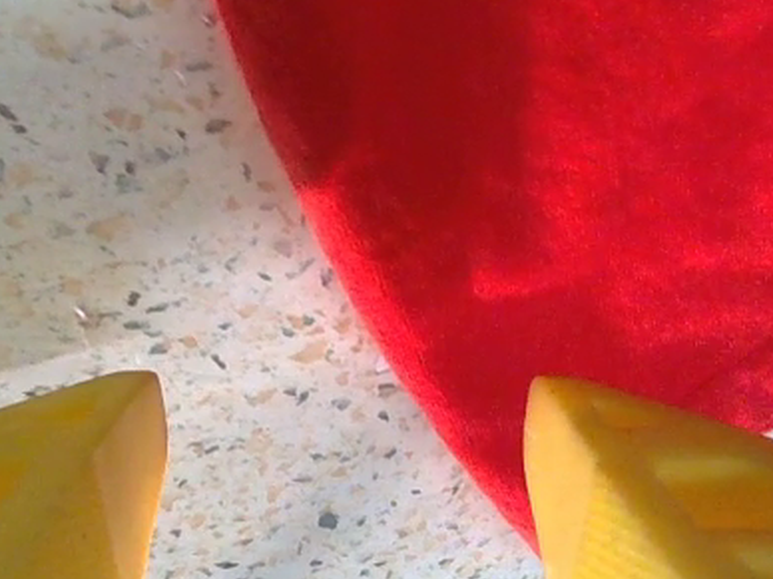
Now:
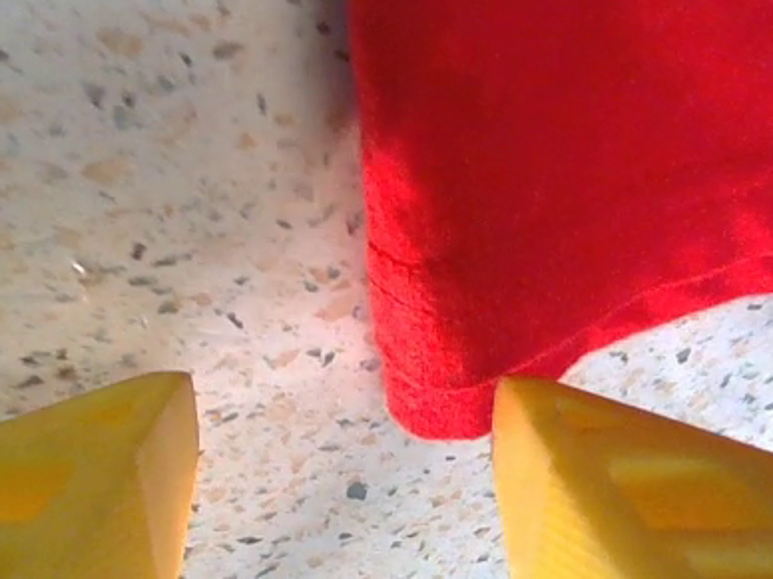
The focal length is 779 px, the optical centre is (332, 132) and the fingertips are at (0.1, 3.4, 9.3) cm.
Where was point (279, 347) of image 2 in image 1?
[258, 386]
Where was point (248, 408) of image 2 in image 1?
[228, 442]
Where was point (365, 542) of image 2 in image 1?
[335, 569]
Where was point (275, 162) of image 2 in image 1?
[258, 222]
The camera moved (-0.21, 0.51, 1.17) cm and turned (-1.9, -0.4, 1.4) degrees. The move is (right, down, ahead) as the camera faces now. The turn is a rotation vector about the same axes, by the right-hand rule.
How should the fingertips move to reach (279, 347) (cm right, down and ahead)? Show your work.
In image 1: (258, 386)
Lens distortion: small
Without the rotation = (258, 386) rotated by (1.9, 0.4, -1.4) degrees = (270, 359)
Disparity in y = 359 − 347 = 12 px
Pixels from centre = 359 − 132 = 227 px
Depth = (focal length × move down − pixels from centre × move ahead) / disparity = (779 × 0.51 − 227 × 1.17) / 12 = (397.29 − 265.59) / 12 = 131.7 / 12 = 11.0 cm
Right of the camera = (x − centre x) × depth / focal length = (279 − 332) × 11.0 / 779 = -0.7 cm
Down from the camera = (y − centre y) × depth / focal length = (347 − 132) × 11.0 / 779 = 3.0 cm
Offset = (right, down, depth) − fingertips = (-0.7, 3.0, 11.0) − (0.1, 3.4, 9.3) = (-0.8, -0.4, 1.7) cm
Between the fingers? no
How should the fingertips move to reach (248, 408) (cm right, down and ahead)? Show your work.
In image 1: (228, 442)
Lens distortion: small
Without the rotation = (228, 442) rotated by (1.9, 0.4, -1.4) degrees = (242, 415)
Disparity in y = 415 − 408 = 7 px, too small to triangulate
Depth by eye ≈ 10.9 cm
Right of the camera = (x − centre x) × depth / focal length = (248 − 332) × 10.9 / 779 = -1.2 cm
Down from the camera = (y − centre y) × depth / focal length = (408 − 132) × 10.9 / 779 = 3.9 cm
Offset = (right, down, depth) − fingertips = (-1.2, 3.9, 10.9) − (0.1, 3.4, 9.3) = (-1.3, 0.5, 1.6) cm
Between the fingers? maybe
